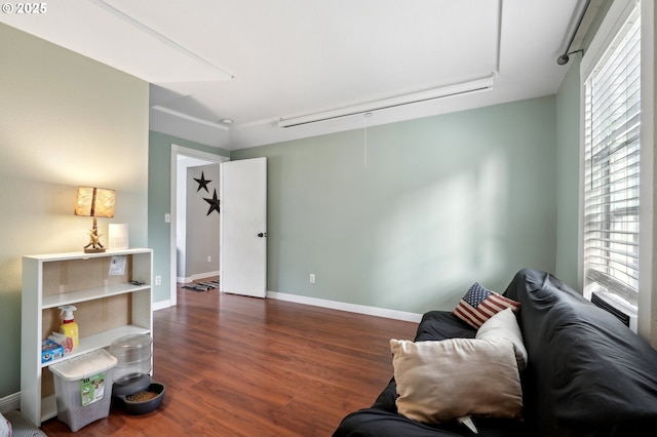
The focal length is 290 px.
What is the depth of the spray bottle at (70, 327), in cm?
189.5
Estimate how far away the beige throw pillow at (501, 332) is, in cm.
143.4
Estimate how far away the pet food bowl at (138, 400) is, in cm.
185.4
